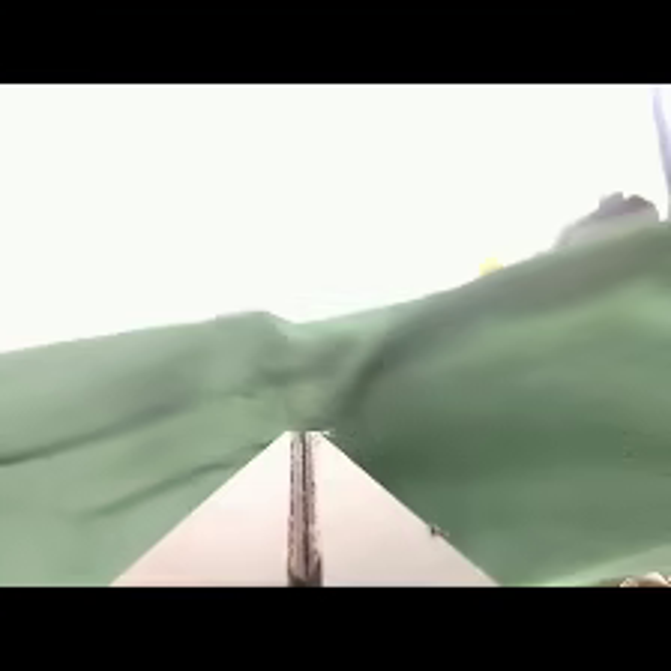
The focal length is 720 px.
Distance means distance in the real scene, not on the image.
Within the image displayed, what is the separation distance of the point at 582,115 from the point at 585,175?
0.153ft

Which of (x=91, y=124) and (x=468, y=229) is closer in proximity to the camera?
(x=91, y=124)

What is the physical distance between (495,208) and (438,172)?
0.209ft

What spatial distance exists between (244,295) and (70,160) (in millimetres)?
105

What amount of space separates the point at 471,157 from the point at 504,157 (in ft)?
0.125

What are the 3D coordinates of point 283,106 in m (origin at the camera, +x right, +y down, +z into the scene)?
(-0.015, -0.123, 0.368)

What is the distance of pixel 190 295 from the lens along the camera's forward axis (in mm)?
342

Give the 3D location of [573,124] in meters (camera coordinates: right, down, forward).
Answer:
(0.203, -0.174, 0.558)

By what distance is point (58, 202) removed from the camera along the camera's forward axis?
0.968 feet

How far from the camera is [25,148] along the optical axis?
11.15 inches

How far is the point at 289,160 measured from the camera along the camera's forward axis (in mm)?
375

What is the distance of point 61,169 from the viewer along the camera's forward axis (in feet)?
0.965

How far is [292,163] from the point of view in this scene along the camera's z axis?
1.234 ft

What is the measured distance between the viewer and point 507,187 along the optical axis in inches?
19.80

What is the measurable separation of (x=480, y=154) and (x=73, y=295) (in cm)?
29.6

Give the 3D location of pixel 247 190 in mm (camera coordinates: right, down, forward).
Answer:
(-33, -78, 359)

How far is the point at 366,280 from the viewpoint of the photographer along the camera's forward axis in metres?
0.415

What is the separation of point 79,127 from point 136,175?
0.031 meters

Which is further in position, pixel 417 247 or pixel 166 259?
pixel 417 247

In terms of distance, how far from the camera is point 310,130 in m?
0.381

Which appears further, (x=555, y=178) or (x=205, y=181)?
(x=555, y=178)
